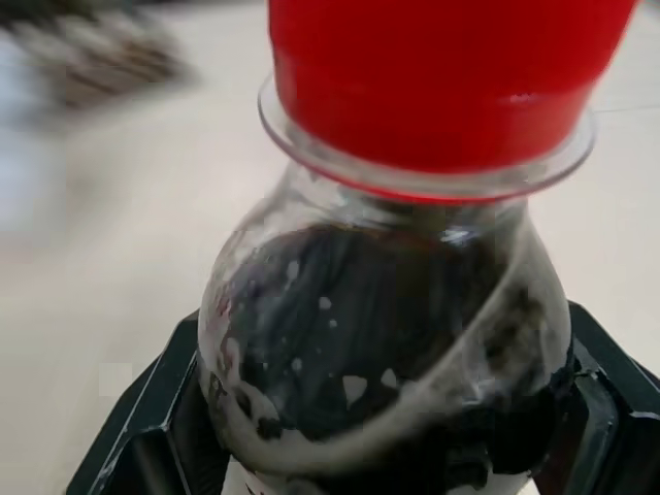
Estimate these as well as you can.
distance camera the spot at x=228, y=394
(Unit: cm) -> 6.0 cm
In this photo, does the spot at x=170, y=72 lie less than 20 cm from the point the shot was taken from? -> no
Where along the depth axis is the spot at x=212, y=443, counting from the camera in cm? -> 6.9 cm
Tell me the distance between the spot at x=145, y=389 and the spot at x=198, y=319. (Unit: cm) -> 1.6 cm
